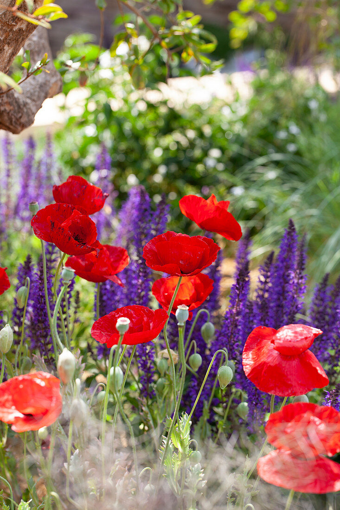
Operator: Teleop here, how wide is the dark red poppy flower located at (283, 360) so I can set the jaws? Round it. Answer in a sentence.
Robot: The dark red poppy flower located at (283, 360) is roughly 3 inches across.
Operator: real length of the green seed pod located at (66, 366)? Round it. Answer in a sentence.
Robot: In the real world, the longest dimension of the green seed pod located at (66, 366) is about 1 inch.
Operator: Estimate the real-world distance between the dark red poppy flower located at (283, 360) and the red poppy petal located at (294, 338). Round it. Answer in a sentence.
Robot: The real-world distance between the dark red poppy flower located at (283, 360) and the red poppy petal located at (294, 338) is approximately 1 inch.
